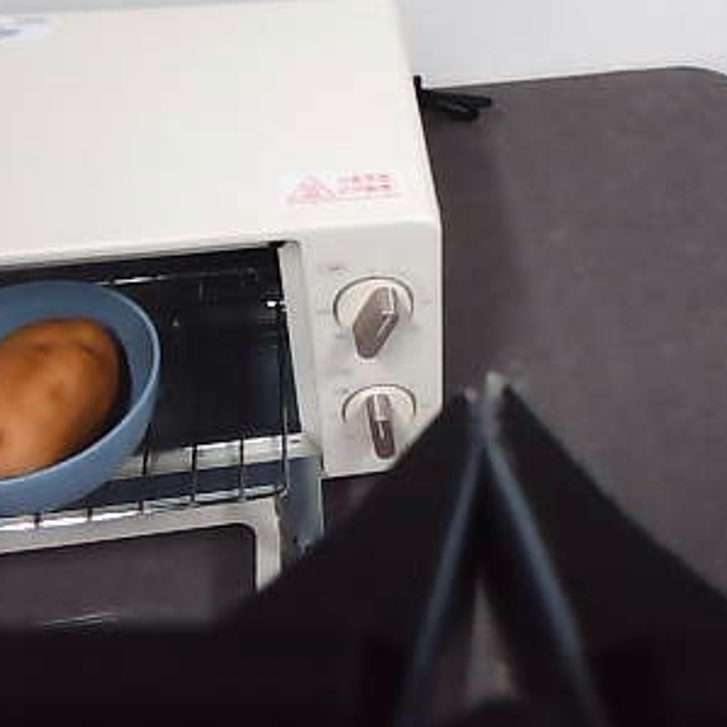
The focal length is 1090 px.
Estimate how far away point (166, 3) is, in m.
0.837
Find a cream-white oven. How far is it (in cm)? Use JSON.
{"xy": [62, 147], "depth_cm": 51.4}
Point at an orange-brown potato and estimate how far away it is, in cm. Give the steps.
Position in the image: (30, 395)
Endpoints: (14, 333), (47, 465)
Size in the image = √((47 - 14)² + (465 - 333)²) = 136 px
True size ≈ 6.6 cm
Distance from the camera = focal length · true size / size in the image = 1090 · 6.6 / 136 = 52.9 cm
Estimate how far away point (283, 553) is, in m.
0.572
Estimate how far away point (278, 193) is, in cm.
49.5
